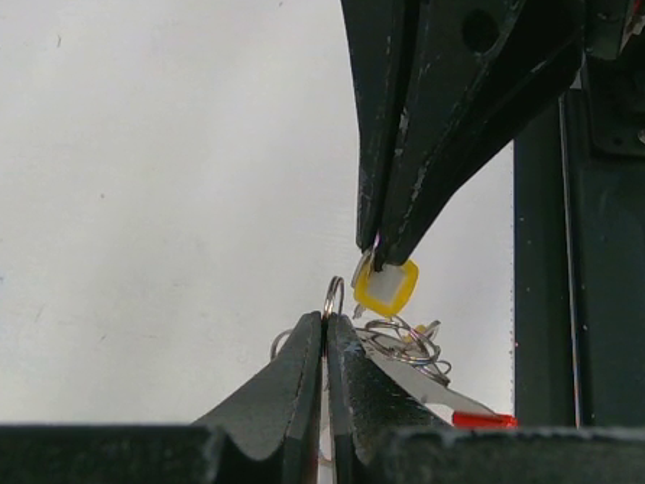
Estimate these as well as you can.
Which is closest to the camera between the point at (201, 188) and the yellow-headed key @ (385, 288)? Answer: the yellow-headed key @ (385, 288)
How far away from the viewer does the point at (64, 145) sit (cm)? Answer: approx. 39.1 centimetres
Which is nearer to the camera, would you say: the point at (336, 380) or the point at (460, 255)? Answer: the point at (336, 380)
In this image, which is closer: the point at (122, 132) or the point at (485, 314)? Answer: the point at (485, 314)
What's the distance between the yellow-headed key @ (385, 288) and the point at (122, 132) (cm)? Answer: approx. 28.1 centimetres
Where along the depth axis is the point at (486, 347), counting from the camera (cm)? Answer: approx. 30.5 centimetres
